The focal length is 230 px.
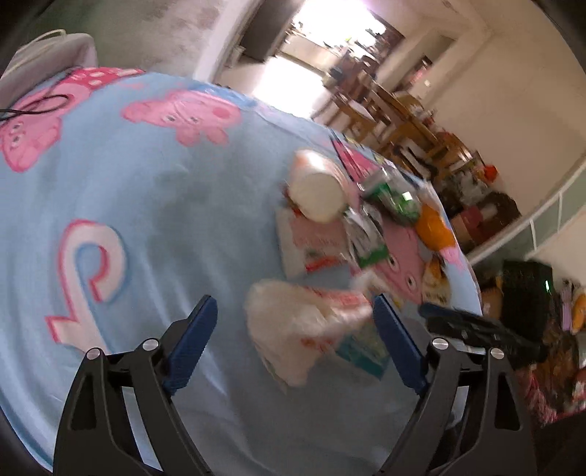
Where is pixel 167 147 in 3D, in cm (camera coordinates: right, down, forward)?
(-14.1, -10.4, 20.6)

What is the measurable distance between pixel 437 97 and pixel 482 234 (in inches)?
98.91

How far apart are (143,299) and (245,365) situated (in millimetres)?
87

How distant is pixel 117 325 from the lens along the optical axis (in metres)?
0.108

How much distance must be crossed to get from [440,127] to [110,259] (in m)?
2.867

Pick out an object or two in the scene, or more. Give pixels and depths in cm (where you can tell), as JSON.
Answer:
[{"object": "crumpled white plastic bag", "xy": [300, 325]}, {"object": "blue cartoon blanket", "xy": [146, 205], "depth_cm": 16.2}, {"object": "pink paper cup", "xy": [319, 190], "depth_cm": 20.7}]

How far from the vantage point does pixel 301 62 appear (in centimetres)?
404.5

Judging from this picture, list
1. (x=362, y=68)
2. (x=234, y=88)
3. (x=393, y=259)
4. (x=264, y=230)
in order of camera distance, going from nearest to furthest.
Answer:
(x=264, y=230) → (x=393, y=259) → (x=362, y=68) → (x=234, y=88)

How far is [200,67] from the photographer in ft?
1.042

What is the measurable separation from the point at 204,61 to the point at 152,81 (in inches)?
4.44

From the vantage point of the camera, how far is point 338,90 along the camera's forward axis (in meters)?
2.008

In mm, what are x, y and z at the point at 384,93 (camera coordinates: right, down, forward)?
(1049, -1715, 2081)

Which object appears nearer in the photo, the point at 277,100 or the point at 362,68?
the point at 362,68

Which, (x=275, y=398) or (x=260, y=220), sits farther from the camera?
(x=260, y=220)

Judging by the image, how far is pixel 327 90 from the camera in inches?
138.22

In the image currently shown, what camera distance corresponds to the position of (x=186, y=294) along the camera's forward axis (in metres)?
0.148

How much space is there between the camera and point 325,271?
22.8 cm

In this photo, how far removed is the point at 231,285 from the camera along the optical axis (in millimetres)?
171
